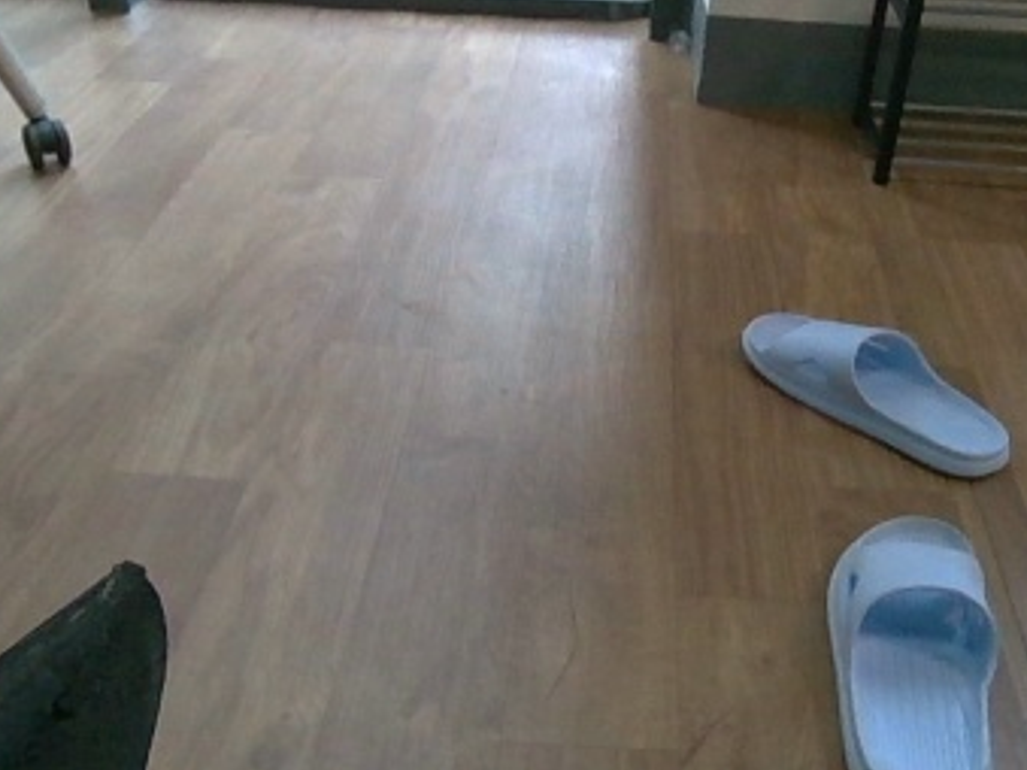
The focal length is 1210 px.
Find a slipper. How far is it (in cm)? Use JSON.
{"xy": [870, 380], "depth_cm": 96.8}
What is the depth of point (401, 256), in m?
1.20
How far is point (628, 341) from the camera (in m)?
1.07
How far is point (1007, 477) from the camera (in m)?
0.91
